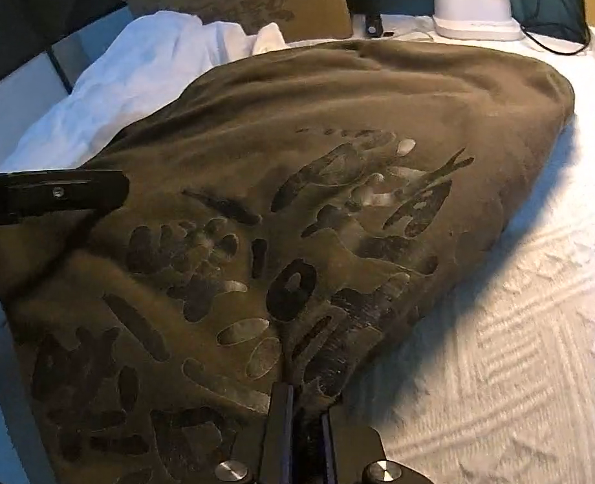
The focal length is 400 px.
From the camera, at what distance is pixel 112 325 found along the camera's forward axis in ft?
0.47

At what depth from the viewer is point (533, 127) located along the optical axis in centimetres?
16.8

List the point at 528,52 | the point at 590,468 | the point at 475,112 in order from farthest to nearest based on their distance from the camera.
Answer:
the point at 528,52 > the point at 475,112 > the point at 590,468

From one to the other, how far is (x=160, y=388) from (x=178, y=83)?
30.5 cm

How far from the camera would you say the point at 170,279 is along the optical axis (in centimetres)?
15.8

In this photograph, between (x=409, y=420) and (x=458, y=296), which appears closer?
(x=409, y=420)

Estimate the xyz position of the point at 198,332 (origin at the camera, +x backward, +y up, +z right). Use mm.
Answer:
(-140, -32, -36)

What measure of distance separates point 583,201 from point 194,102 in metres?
0.24

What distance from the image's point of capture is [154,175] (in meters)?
0.20

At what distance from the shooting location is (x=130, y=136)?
0.24 meters

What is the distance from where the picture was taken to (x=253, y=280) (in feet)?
0.51

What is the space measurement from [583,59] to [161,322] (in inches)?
16.90

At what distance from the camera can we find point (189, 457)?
110mm

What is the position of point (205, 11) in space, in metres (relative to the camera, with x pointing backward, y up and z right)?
(-0.411, 0.277, -0.108)

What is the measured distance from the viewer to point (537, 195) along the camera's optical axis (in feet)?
0.57

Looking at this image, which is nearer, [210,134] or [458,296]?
[458,296]

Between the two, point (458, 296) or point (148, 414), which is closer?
point (148, 414)

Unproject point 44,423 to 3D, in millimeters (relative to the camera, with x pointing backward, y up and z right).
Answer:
(-125, -69, -103)

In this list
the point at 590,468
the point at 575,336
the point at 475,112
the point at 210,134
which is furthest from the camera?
the point at 210,134

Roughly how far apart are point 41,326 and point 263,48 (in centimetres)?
29.6

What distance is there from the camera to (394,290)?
12.5 centimetres

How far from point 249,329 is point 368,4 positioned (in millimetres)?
524

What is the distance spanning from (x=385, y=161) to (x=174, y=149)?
0.387ft
